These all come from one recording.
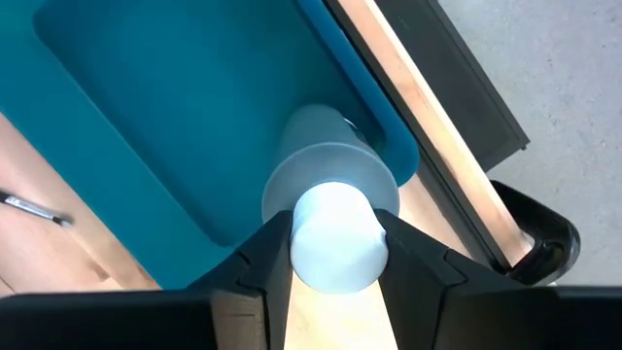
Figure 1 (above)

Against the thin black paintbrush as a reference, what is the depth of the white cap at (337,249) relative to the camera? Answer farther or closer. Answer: Closer.
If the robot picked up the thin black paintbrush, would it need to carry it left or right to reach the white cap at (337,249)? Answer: Right.
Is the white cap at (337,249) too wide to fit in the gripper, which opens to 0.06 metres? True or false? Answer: False.
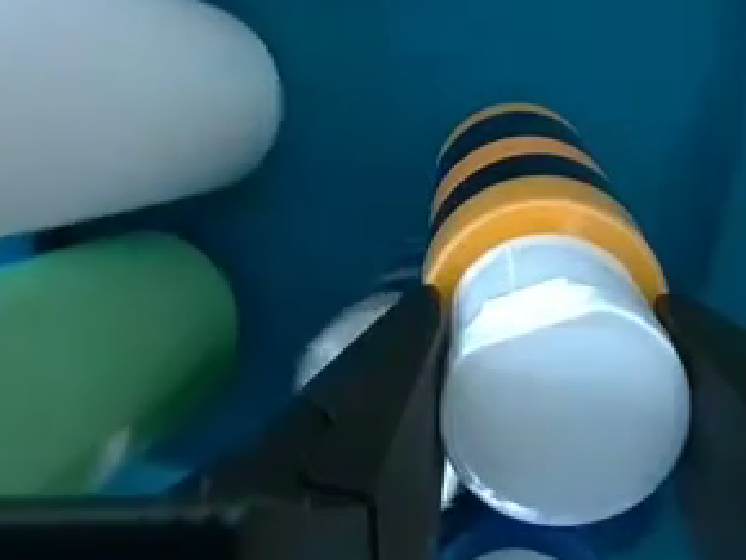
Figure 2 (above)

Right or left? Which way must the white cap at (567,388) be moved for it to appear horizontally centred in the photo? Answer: Left.
